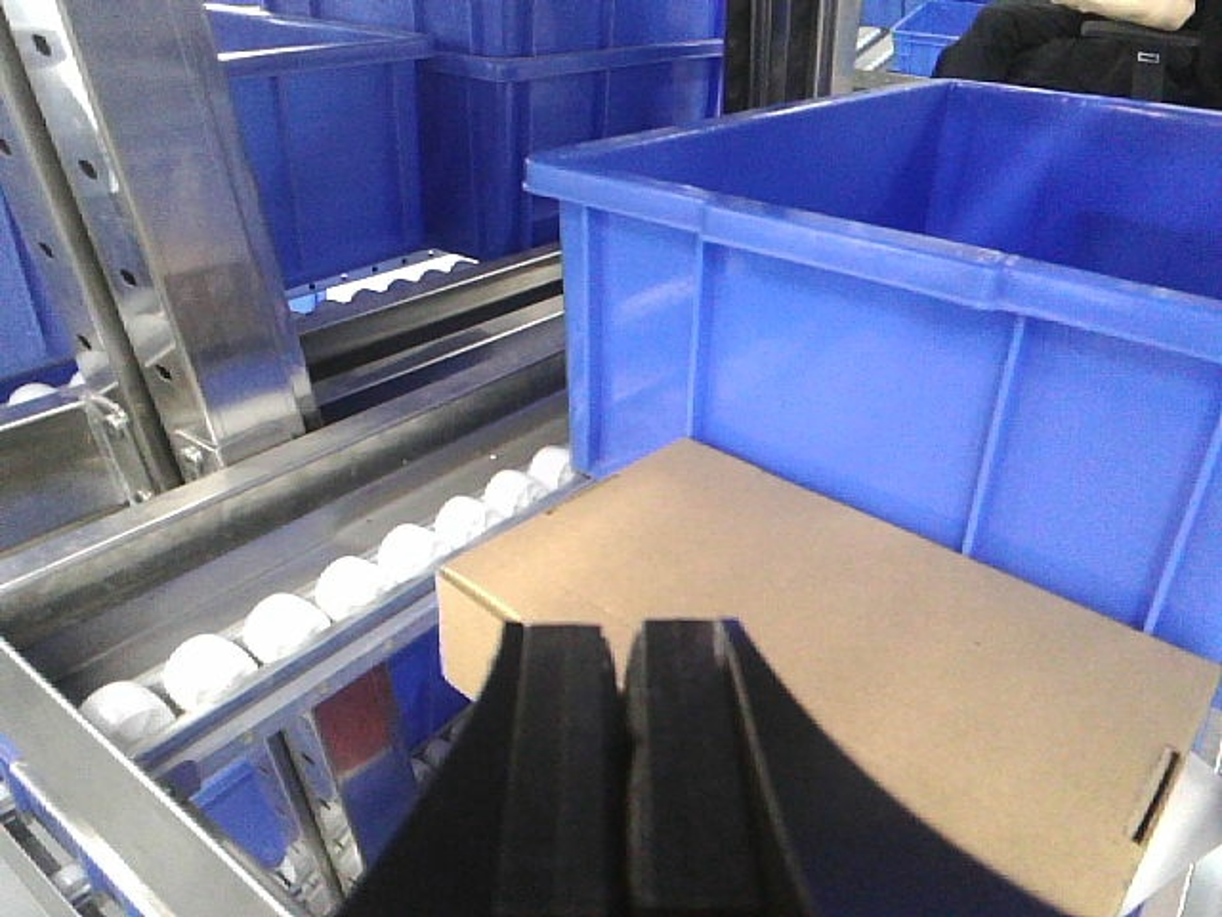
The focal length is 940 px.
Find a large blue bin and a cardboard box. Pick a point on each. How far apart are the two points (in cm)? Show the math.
Large blue bin: pixel (325, 90), depth ≈ 72.2 cm
Cardboard box: pixel (1024, 721), depth ≈ 29.3 cm
Gap across the image ≈ 48.7 cm
Depth gap = 72.2 − 29.3 = 42.9 cm
Distance = √(gap across the image² + depth gap²) = √(48.7² + 42.9²) = 64.9 cm
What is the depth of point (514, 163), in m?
0.81
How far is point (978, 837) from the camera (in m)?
0.25
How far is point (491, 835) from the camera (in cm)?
7.7
